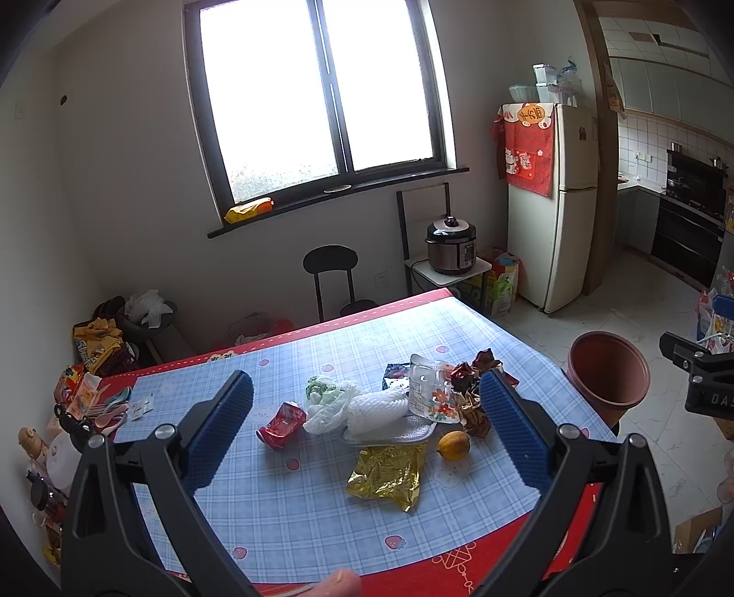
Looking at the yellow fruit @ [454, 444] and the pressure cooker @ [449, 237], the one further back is the pressure cooker.
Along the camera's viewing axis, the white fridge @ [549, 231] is 1442 mm out.
